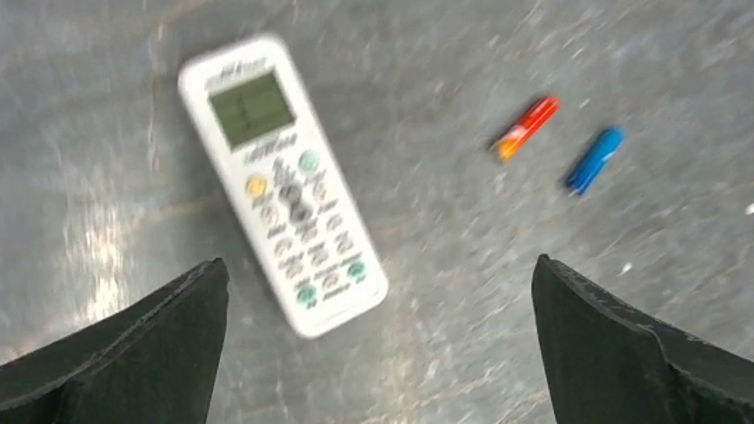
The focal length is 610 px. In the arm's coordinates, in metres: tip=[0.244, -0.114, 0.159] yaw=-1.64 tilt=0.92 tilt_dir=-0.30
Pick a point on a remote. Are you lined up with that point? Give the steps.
Remote: at (244, 96)
Spot straight below the gripper: (300, 245)
Offset right in the picture ≈ -0.025 m
Offset up in the picture ≈ 0.064 m
Picture right, in the arm's axes = (cos(yaw), sin(yaw)) = (cos(-1.64), sin(-1.64)) = (-0.069, -0.998)
Picture up, in the arm's axes = (-sin(yaw), cos(yaw)) = (0.998, -0.069)
Move = offset right × picture right + offset up × picture up = -0.025 × (-0.069, -0.998) + 0.064 × (0.998, -0.069) = (0.066, 0.021) m
New position = tip + move = (0.244, -0.114) + (0.066, 0.021) = (0.310, -0.093) m
Length of the move = √(0.066² + 0.021²) = 0.069 m
Lined up (within 0.02 m)? 0.069 ≥ 0.02, so no
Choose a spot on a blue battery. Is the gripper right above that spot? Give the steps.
Blue battery: at (579, 181)
Spot straight below the gripper: (300, 245)
Offset right in the picture ≈ 0.151 m
Offset up in the picture ≈ 0.031 m
Picture right, in the arm's axes = (cos(yaw), sin(yaw)) = (cos(-1.64), sin(-1.64)) = (-0.069, -0.998)
Picture up, in the arm's axes = (-sin(yaw), cos(yaw)) = (0.998, -0.069)
Move = offset right × picture right + offset up × picture up = 0.151 × (-0.069, -0.998) + 0.031 × (0.998, -0.069) = (0.021, -0.153) m
New position = tip + move = (0.244, -0.114) + (0.021, -0.153) = (0.265, -0.267) m
Length of the move = √(0.021² + (-0.153)²) = 0.154 m
Lined up (within 0.02 m)? 0.154 ≥ 0.02, so no
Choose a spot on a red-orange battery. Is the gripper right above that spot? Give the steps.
Red-orange battery: at (530, 121)
Spot straight below the gripper: (300, 245)
Offset right in the picture ≈ 0.120 m
Offset up in the picture ≈ 0.060 m
Picture right, in the arm's axes = (cos(yaw), sin(yaw)) = (cos(-1.64), sin(-1.64)) = (-0.069, -0.998)
Picture up, in the arm's axes = (-sin(yaw), cos(yaw)) = (0.998, -0.069)
Move = offset right × picture right + offset up × picture up = 0.120 × (-0.069, -0.998) + 0.060 × (0.998, -0.069) = (0.052, -0.124) m
New position = tip + move = (0.244, -0.114) + (0.052, -0.124) = (0.296, -0.238) m
Length of the move = √(0.052² + (-0.124)²) = 0.134 m
Lined up (within 0.02 m)? 0.134 ≥ 0.02, so no
